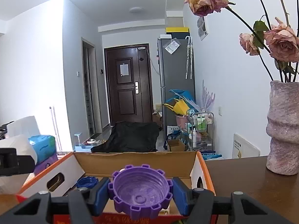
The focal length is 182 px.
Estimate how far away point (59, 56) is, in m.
2.340
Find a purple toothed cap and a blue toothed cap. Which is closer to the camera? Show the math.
Purple toothed cap: pixel (141, 191), depth ≈ 13.4 cm
Blue toothed cap: pixel (87, 182), depth ≈ 40.4 cm
Comparison: 13.4 < 40.4
Answer: purple toothed cap
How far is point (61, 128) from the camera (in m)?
2.642
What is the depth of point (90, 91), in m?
3.665
